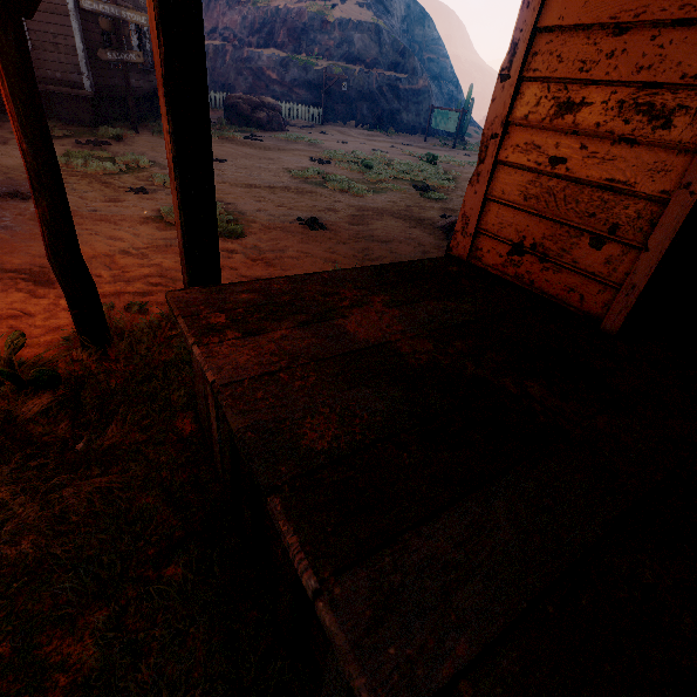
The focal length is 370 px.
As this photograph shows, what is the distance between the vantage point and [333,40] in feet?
92.2

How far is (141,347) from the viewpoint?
292 centimetres

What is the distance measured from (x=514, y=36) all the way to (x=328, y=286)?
1.73 meters

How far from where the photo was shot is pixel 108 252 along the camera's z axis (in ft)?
14.7

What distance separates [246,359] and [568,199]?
191cm

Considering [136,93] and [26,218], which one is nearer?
[26,218]

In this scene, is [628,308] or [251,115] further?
[251,115]

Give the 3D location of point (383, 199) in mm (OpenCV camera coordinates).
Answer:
(849, -3559, 8950)

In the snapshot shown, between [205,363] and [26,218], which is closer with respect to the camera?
[205,363]

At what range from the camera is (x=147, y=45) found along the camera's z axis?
1411cm

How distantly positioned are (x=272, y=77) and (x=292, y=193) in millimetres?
23116

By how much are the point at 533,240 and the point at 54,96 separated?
15.1 meters

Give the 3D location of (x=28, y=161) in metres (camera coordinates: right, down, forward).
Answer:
(-1.79, -1.05, 2.14)

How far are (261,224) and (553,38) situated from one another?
4902mm

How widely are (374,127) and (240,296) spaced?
28.8 m

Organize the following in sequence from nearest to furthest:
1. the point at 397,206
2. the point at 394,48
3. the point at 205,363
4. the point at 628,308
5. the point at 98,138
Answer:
the point at 205,363 < the point at 628,308 < the point at 397,206 < the point at 98,138 < the point at 394,48

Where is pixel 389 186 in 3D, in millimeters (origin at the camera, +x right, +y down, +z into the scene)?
(1146, -4480, 10365)

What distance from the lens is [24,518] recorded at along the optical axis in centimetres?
150

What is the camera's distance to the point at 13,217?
504 cm

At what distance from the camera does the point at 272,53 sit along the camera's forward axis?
2583cm

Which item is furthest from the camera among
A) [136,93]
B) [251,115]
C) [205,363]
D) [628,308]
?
[251,115]

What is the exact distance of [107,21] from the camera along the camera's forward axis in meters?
10.1

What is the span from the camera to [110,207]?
589 cm
